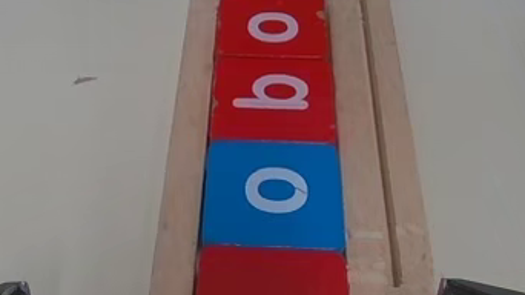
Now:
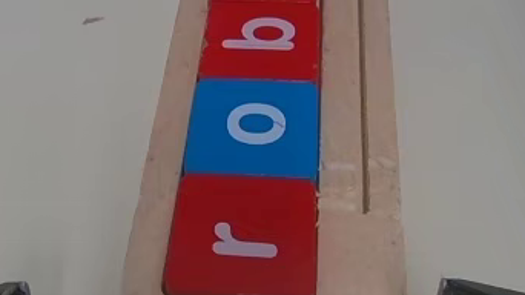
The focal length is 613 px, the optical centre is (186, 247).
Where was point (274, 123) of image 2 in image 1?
moved
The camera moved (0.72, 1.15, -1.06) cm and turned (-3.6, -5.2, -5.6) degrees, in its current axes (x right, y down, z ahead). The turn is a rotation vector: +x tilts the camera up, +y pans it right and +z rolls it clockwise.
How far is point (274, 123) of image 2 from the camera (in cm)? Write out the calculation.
Same point in image 1: it moved, so can't triangulate
Estimated depth ≈ 14.5 cm
